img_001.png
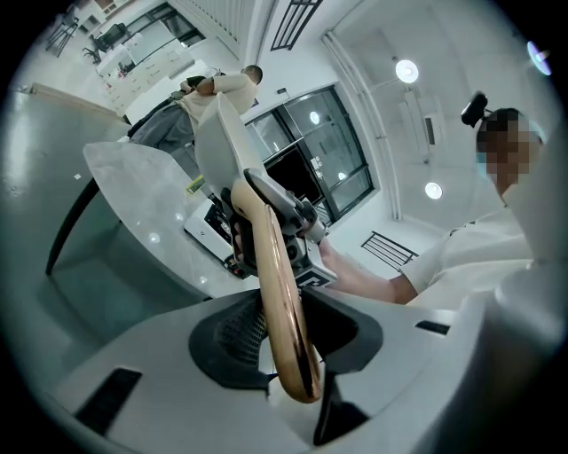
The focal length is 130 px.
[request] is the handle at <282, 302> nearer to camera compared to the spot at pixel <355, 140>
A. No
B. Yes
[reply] B
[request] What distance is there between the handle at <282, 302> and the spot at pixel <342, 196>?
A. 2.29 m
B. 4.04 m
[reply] B
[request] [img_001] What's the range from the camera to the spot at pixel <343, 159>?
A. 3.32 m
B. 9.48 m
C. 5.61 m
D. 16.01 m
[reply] A
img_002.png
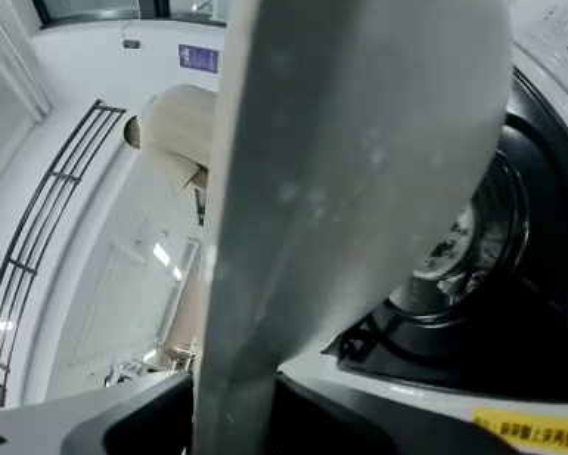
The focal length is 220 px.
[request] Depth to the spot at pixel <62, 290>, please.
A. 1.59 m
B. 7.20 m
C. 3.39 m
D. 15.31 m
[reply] A
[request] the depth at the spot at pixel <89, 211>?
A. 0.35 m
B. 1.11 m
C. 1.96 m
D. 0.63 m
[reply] C
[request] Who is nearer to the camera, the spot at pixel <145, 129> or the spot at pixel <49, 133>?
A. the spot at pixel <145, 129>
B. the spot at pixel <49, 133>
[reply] A
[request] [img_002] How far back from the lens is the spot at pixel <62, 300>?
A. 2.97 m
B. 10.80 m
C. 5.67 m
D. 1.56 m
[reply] D
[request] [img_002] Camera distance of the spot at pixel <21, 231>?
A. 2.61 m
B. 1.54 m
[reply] B
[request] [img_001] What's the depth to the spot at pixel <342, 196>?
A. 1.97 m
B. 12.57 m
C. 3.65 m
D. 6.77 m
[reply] C
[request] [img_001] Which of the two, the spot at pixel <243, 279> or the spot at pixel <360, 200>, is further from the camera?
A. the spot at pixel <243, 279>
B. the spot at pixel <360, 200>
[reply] B
